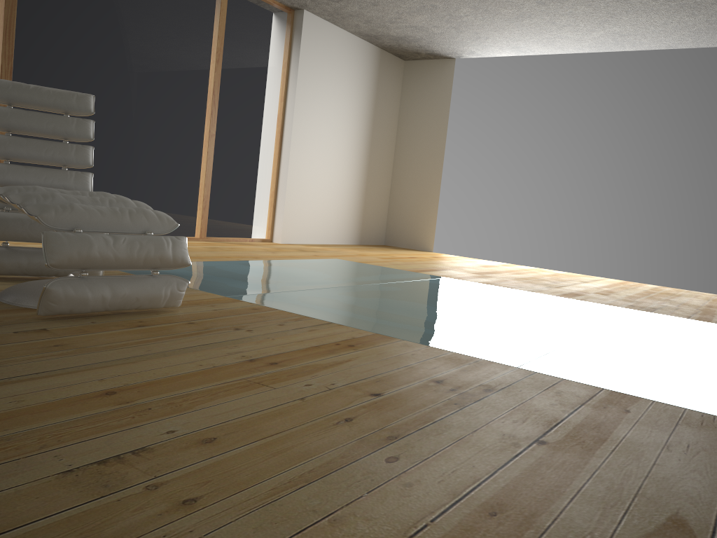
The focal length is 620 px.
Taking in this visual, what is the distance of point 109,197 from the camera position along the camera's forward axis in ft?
8.69

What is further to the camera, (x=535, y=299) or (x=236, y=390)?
(x=535, y=299)

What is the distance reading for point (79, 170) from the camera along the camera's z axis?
4.78 m

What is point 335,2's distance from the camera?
240 inches

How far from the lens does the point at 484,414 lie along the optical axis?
5.27 ft

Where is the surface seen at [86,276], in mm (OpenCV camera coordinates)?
(-957, 91, 2183)

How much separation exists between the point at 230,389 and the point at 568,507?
85 centimetres

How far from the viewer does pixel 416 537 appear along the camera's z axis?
0.96 m

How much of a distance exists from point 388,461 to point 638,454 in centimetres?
62

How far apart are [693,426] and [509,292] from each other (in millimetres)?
2718

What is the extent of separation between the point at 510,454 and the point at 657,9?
5.23 m

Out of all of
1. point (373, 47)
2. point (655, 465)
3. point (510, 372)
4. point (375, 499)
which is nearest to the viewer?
point (375, 499)

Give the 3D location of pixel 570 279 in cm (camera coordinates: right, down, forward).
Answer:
(206, 29, 604)

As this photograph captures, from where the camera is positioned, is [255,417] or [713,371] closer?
[255,417]

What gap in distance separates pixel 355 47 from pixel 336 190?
1.67 m

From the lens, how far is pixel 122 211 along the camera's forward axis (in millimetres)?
2367

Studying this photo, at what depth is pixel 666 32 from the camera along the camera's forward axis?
5924 mm

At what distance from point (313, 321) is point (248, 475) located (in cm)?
147

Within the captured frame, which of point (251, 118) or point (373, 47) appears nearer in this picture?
point (251, 118)

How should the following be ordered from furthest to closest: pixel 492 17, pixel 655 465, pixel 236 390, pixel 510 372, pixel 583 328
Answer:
pixel 492 17
pixel 583 328
pixel 510 372
pixel 236 390
pixel 655 465

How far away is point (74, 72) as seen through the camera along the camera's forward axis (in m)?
4.65

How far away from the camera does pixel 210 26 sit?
18.5ft

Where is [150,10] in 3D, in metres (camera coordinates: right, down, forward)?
(-1.71, -1.97, 5.11)
